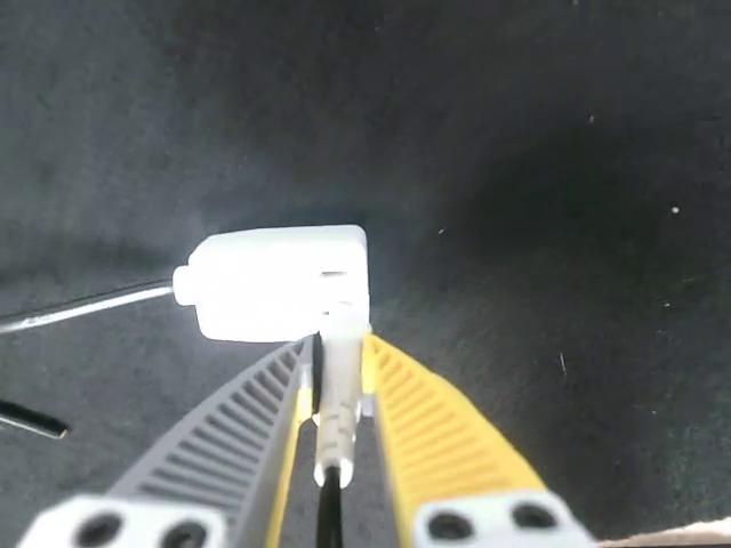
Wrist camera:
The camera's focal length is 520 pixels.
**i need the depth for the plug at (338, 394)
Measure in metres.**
Around 0.126 m.

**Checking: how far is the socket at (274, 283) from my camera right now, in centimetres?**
Around 14.4 cm.

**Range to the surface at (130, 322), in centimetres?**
Around 17.5 cm.

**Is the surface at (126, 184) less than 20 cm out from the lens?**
Yes.

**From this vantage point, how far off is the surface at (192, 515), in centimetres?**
Around 7.2 cm.

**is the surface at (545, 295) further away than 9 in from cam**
No.

